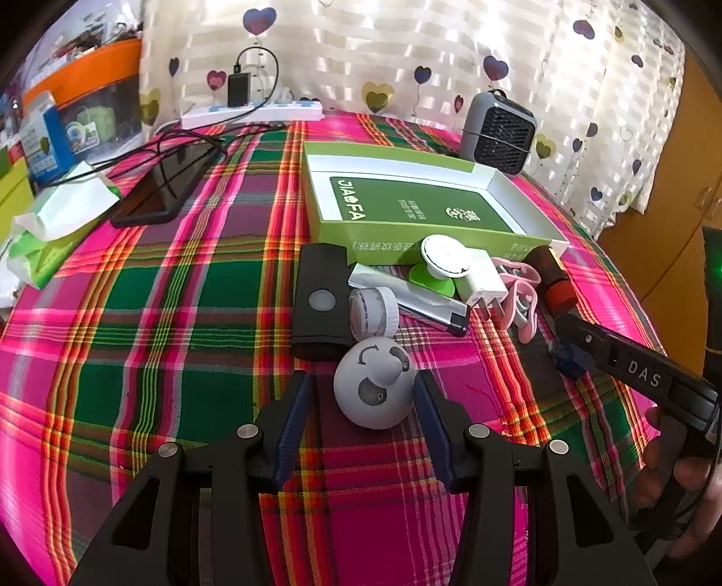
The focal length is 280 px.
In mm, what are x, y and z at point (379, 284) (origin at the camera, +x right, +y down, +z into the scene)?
(11, -13, 162)

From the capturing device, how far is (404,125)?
481mm

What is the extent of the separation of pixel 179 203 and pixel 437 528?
283 millimetres

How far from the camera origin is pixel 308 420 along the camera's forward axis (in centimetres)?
11.5

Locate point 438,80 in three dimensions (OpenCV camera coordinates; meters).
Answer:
(0.168, -0.484, 0.431)

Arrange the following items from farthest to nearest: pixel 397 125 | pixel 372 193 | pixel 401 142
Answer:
pixel 397 125, pixel 401 142, pixel 372 193

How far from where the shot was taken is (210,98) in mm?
391

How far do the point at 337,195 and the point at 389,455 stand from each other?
8.12 inches

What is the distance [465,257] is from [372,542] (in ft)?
0.524

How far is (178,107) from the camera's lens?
37.3cm

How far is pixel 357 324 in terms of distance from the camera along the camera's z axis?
0.131m

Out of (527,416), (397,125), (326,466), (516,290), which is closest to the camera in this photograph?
(326,466)

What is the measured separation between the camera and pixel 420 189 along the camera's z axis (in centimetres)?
27.0

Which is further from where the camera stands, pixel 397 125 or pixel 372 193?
pixel 397 125

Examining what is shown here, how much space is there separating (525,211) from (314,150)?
238 millimetres

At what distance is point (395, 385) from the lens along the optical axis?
0.112 metres

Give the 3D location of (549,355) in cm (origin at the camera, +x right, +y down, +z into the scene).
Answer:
(13.5, 3.5, 16.4)

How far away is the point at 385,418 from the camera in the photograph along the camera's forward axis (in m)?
0.110

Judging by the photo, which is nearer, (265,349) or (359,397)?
(359,397)

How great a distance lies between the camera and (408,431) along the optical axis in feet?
0.392

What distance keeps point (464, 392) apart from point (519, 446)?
69mm

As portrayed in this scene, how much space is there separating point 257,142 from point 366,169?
161mm
